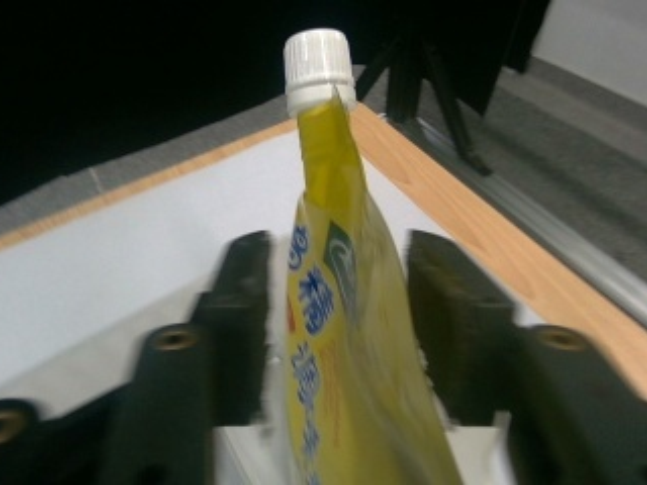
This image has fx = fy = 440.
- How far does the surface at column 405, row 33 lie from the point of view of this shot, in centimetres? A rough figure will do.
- 127 cm
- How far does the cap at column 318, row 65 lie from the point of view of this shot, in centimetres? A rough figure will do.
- 10 cm
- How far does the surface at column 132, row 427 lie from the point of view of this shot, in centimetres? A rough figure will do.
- 5 cm
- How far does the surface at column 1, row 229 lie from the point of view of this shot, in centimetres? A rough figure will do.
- 120 cm
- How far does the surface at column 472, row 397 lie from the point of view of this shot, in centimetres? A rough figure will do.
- 8 cm
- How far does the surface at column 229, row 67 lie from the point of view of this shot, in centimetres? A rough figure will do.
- 119 cm
